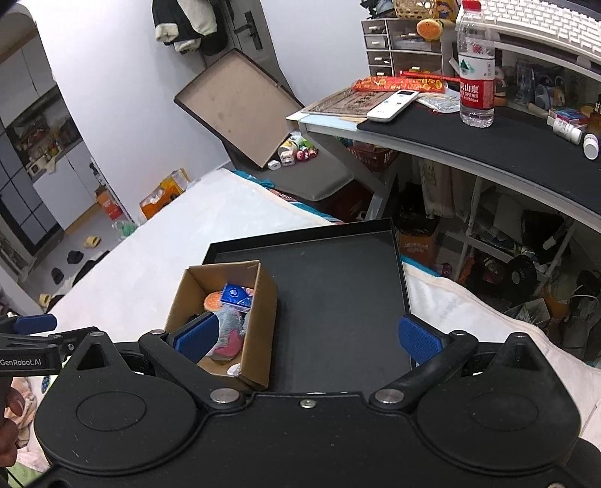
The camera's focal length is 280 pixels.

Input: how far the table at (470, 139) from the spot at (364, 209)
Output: 65.1 centimeters
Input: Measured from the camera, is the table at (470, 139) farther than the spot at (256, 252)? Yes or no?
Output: no
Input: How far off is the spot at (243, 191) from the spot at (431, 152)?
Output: 57.3 centimeters
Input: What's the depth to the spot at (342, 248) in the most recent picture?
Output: 55.3 centimeters
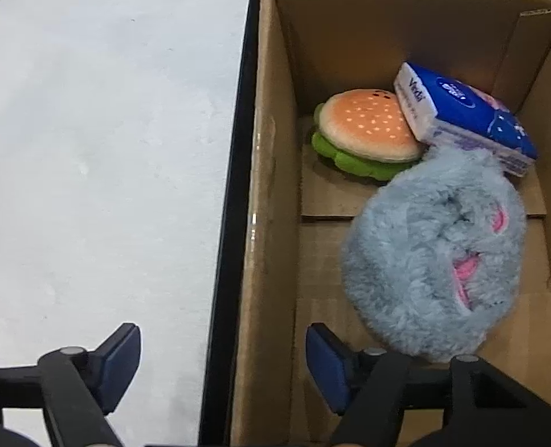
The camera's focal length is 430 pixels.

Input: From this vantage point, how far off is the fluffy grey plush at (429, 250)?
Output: 14.6 centimeters
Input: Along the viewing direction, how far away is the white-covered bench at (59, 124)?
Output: 30.6 centimeters
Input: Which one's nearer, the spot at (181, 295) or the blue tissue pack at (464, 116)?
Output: the blue tissue pack at (464, 116)
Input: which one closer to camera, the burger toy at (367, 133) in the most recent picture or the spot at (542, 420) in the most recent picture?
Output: the spot at (542, 420) in the most recent picture
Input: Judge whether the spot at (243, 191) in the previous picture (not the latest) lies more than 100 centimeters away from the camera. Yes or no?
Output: no
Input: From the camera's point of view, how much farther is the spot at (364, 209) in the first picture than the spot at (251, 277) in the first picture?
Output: 51.3 centimeters
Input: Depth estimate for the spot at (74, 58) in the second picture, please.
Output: 33.9 centimeters
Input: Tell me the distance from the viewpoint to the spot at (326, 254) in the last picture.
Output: 21.5 centimeters
